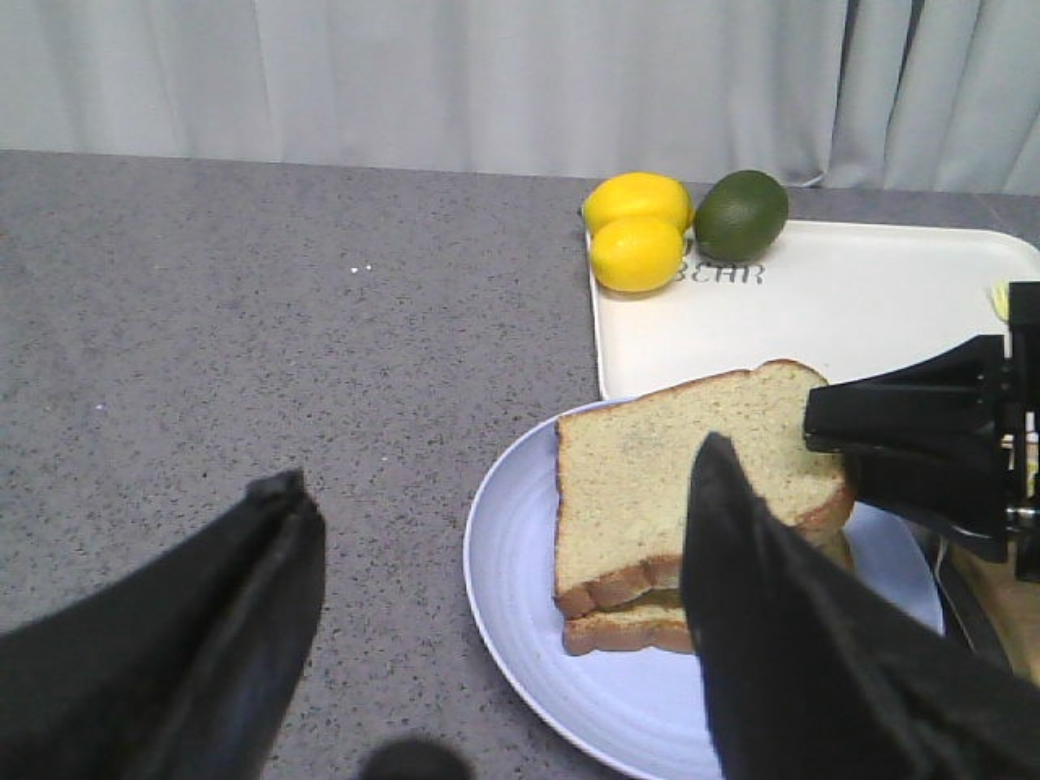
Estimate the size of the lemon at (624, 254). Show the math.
Actual size ≈ 6.9 cm
Opposite edges: (590, 254), (683, 254)
Size in pixels = 683 - 590 = 93 px
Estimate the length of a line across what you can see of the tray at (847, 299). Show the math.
Actual size ≈ 31.9 cm
Opposite edges: (596, 317), (990, 289)
Size in pixels = sqrt((990 - 596)^2 + (317 - 289)^2) = 395 px
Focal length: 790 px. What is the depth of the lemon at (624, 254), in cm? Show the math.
Distance from the camera = focal length * actual size / size in pixels = 790 * 6.9 / 93 = 58.6 cm
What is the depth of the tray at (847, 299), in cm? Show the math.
Distance from the camera = focal length * actual size / size in pixels = 790 * 31.9 / 395 = 63.8 cm
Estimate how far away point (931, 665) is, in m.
0.072
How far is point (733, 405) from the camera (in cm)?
40.6
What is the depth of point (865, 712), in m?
0.072
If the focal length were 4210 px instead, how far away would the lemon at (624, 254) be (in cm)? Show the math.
Distance from the camera = focal length * actual size / size in pixels = 4210 * 6.9 / 93 = 312.4 cm
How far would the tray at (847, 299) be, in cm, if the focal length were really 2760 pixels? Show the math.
Distance from the camera = focal length * actual size / size in pixels = 2760 * 31.9 / 395 = 222.9 cm
